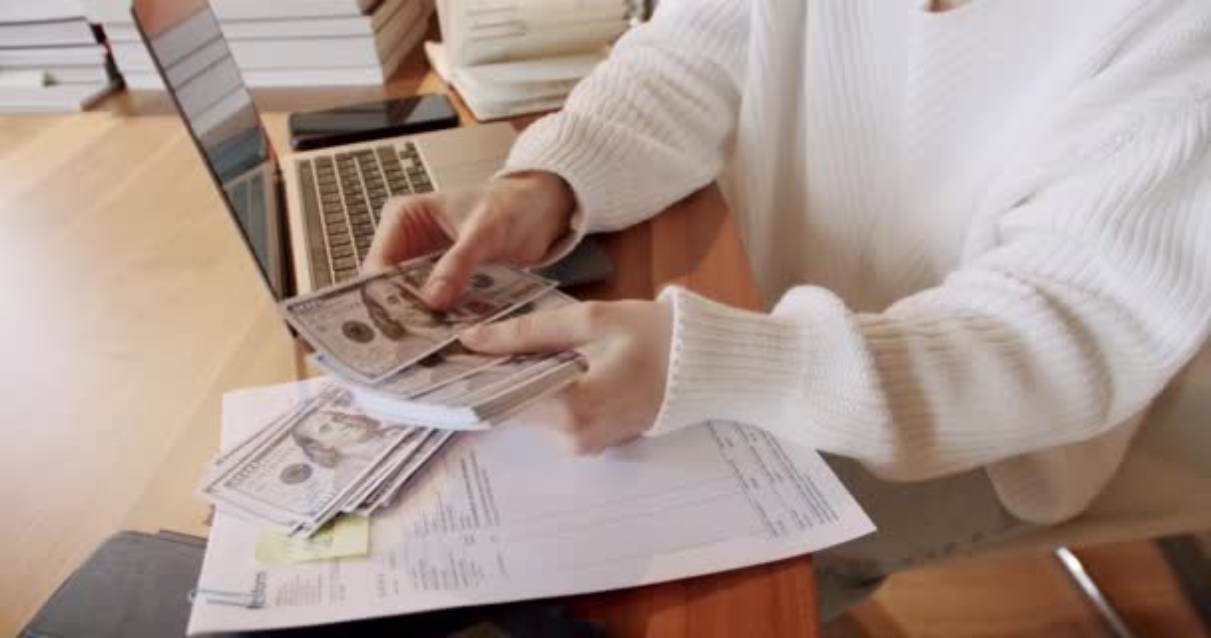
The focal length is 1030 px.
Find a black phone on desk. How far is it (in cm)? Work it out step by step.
Pixel: (371, 120)
Endpoints: (291, 132), (457, 112)
Size in pixels = √((457 − 291)² + (132 − 112)²) = 167 px
True size ≈ 15.2 cm
Depth = focal length × true size ÷ size in pixels = 1030 × 15.2 ÷ 167 = 93.7 cm
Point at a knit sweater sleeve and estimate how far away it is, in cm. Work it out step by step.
Pixel: (986, 323)
Endpoints: (652, 431), (1210, 232)
Size in pixels = √((1210 − 652)² + (431 − 232)²) = 592 px
True size ≈ 30.9 cm
Depth = focal length × true size ÷ size in pixels = 1030 × 30.9 ÷ 592 = 53.8 cm
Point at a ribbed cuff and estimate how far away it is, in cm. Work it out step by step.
Pixel: (777, 373)
Endpoints: (672, 343), (885, 403)
Size in pixels = √((885 − 672)² + (403 − 343)²) = 221 px
True size ≈ 11.2 cm
Depth = focal length × true size ÷ size in pixels = 1030 × 11.2 ÷ 221 = 52.2 cm
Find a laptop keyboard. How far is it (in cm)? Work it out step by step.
Pixel: (353, 204)
Endpoints: (311, 278), (407, 142)
Size in pixels = √((407 − 311)² + (278 − 142)²) = 166 px
True size ≈ 12.5 cm
Depth = focal length × true size ÷ size in pixels = 1030 × 12.5 ÷ 166 = 77.6 cm
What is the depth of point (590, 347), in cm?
53.7
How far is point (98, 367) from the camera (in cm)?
70.9
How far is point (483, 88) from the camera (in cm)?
99.7
